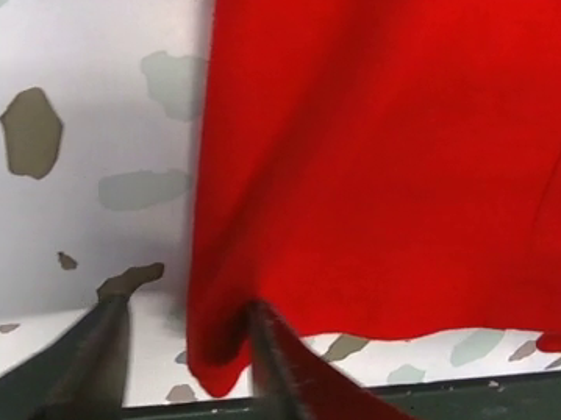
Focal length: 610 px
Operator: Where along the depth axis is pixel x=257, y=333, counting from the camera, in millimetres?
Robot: That's 128 mm.
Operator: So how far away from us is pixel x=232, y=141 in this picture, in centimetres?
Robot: Approximately 13.0 cm.
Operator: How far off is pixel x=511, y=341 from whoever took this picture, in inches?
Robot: I'd estimate 8.4 in.
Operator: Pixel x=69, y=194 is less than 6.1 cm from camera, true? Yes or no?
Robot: no
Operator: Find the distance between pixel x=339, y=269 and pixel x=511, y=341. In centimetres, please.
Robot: That's roughly 8.7 cm.
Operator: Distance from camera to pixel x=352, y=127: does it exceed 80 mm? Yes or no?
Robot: yes
